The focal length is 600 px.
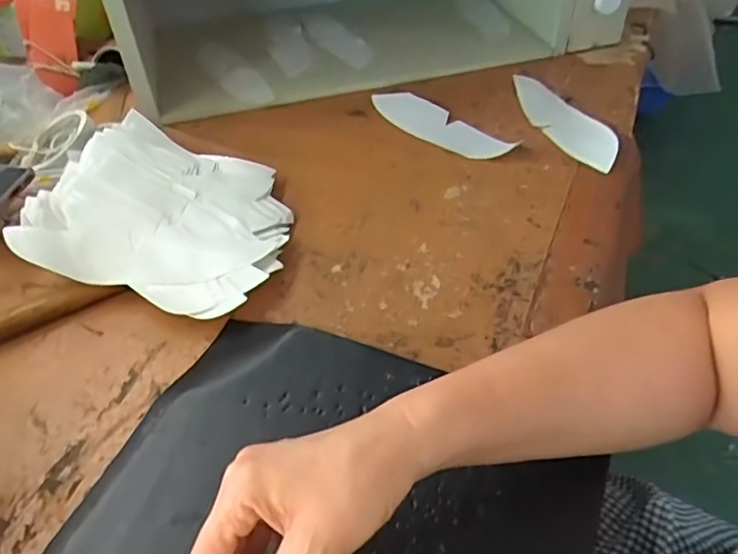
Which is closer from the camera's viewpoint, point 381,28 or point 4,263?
point 4,263

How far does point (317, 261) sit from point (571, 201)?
0.860 ft

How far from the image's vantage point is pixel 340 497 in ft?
0.917

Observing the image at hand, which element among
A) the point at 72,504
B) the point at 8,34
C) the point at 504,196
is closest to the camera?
the point at 72,504

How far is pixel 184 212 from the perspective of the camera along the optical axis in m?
0.588

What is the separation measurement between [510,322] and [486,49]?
45.7cm

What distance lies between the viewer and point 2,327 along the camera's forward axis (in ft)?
1.670

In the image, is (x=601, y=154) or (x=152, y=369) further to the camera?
(x=601, y=154)

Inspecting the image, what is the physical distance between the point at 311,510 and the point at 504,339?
0.273 metres

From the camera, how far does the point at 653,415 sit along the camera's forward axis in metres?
0.355

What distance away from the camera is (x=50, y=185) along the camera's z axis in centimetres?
61.0

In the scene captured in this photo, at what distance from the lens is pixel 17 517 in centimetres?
40.4

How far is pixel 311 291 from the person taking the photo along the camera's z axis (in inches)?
21.49

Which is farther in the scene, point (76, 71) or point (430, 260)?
point (76, 71)

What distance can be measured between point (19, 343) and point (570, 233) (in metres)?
0.506

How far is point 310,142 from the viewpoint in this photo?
69.2 cm

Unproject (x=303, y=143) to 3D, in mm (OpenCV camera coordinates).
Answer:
(-76, -154, 689)

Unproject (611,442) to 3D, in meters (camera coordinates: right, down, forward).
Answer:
(0.145, 0.099, 0.361)

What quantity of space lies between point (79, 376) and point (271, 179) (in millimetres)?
277

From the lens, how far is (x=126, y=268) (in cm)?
53.3

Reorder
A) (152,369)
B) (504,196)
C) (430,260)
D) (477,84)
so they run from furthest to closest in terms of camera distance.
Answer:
1. (477,84)
2. (504,196)
3. (430,260)
4. (152,369)

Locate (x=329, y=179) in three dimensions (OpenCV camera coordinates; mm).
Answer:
(-44, -108, 657)

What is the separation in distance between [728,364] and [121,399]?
424 mm
